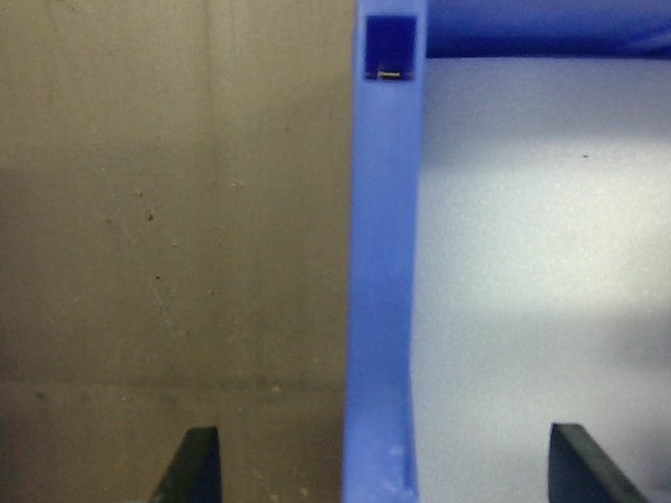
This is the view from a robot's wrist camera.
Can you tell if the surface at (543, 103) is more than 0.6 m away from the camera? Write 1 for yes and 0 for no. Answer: 0
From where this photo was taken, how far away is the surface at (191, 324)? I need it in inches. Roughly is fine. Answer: 10 in
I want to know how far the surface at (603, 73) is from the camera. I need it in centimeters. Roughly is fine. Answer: 22 cm
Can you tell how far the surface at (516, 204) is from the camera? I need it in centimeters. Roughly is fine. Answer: 24 cm
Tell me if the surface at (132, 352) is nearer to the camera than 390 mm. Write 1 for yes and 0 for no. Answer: 1
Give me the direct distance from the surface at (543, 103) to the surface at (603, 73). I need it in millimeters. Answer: 24 mm
